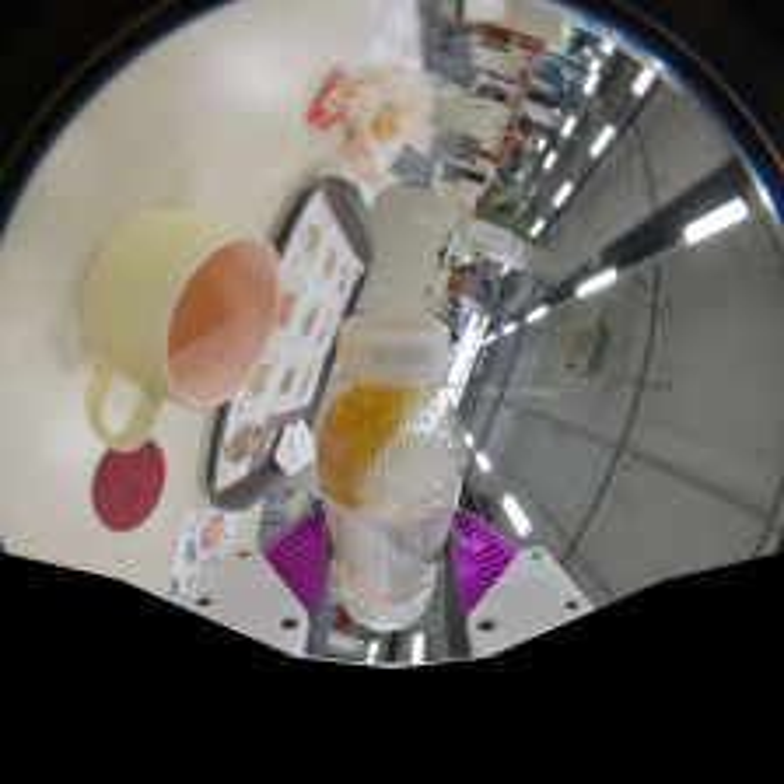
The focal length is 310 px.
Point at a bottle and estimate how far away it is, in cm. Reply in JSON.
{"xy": [390, 453], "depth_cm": 8.9}
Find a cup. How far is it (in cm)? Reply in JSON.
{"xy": [208, 285], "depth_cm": 14.3}
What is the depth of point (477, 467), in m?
7.573
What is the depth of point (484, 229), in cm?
604.5
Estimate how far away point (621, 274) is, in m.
3.149
